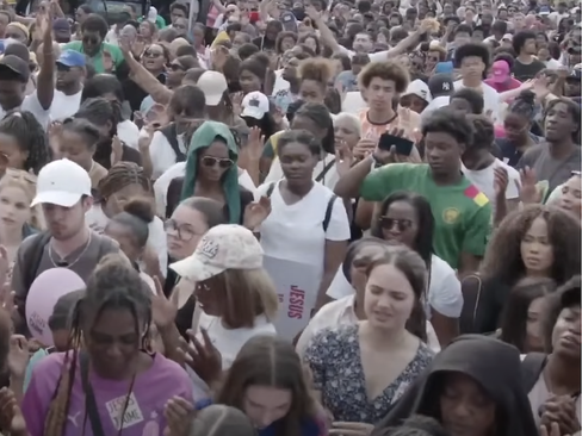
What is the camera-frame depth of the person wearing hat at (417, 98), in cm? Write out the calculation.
Opposite edges: (422, 80), (402, 106)
Actual size across the line of sight ≈ 24.8 cm
Size in the image = √((422 − 402)² + (106 − 80)²) = 33 px
Focal length ≈ 1190 px
Distance = focal length × actual size ÷ size in the image = 1190 × 24.8 ÷ 33 = 894.3 cm
